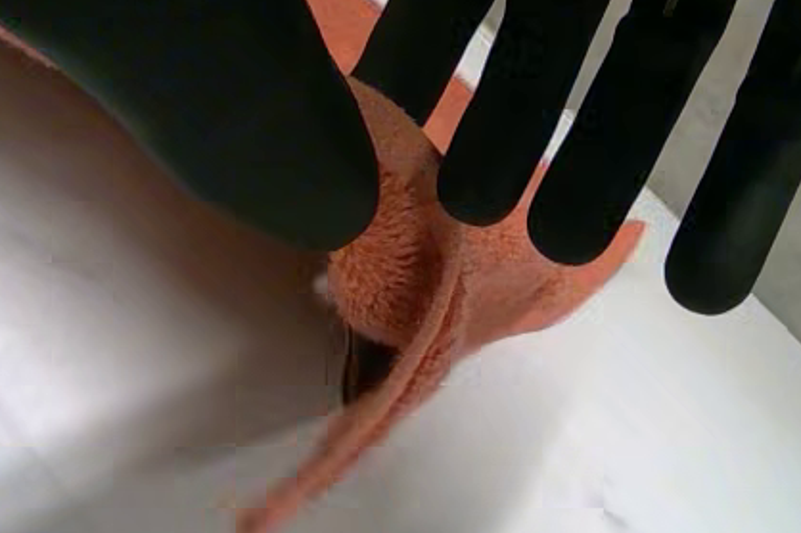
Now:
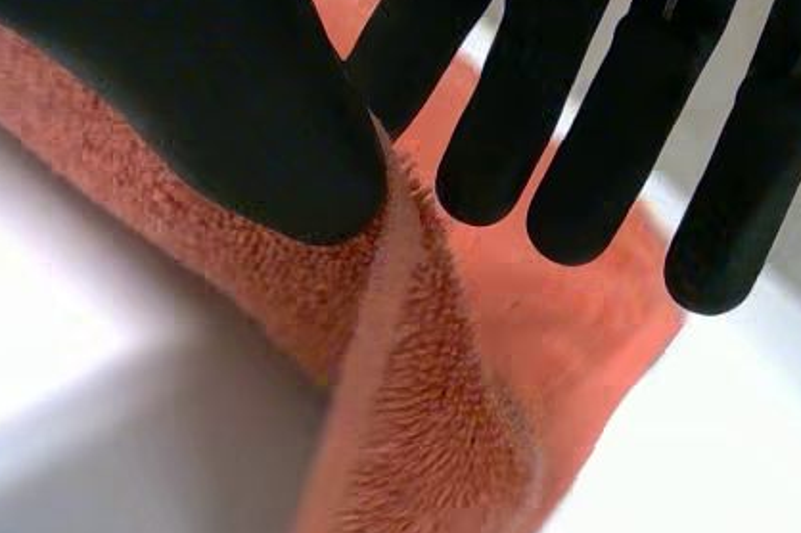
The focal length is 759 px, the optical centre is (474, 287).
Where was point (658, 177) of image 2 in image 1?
hidden
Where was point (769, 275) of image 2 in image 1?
[775, 319]
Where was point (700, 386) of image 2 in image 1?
[703, 426]
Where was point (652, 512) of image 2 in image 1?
[657, 531]
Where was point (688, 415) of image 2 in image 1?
[691, 451]
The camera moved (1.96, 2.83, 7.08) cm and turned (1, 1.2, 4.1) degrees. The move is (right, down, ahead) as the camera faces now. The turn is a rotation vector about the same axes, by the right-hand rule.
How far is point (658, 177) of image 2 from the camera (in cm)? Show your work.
Same point in image 1: hidden, so can't triangulate
Depth ≈ 55.9 cm
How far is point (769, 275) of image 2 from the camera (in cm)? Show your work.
Same point in image 1: (775, 319)
Lens distortion: small
Corrected for the turn = (775, 319) rotated by (-1, -1.2, -4.1) degrees = (759, 311)
Shift in y = 311 - 275 = 36 px
Pixels from centre = 311 - 287 = 24 px
Depth = (focal length * move down - pixels from centre * move ahead) / shift = (759 * 2.83 - 24 * 7.08) / 36 = (2147.97 - 169.92) / 36 = 1978.05 / 36 = 54.9 cm
